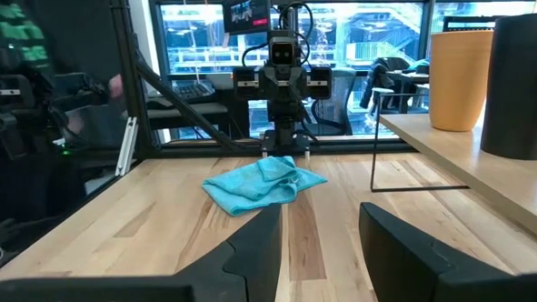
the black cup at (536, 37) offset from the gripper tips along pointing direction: 18.0 centimetres.
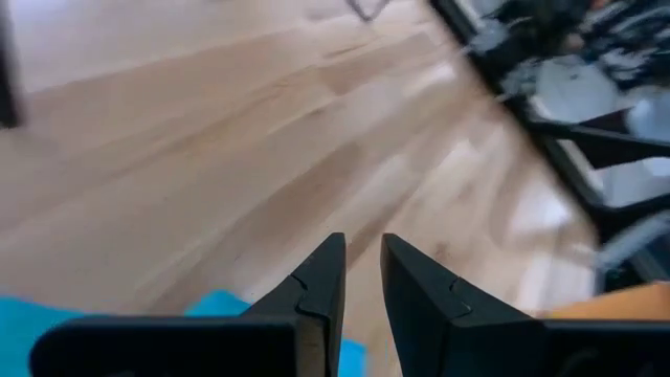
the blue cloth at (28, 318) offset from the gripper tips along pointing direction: 3.7 centimetres.
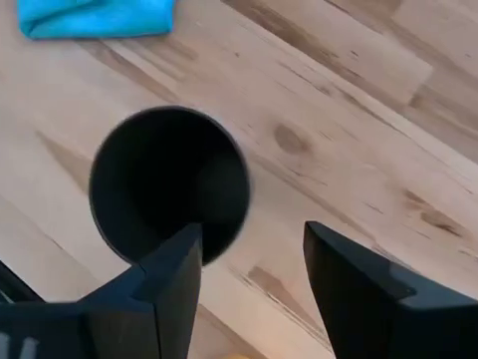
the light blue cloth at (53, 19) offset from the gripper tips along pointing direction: 23.8 centimetres.
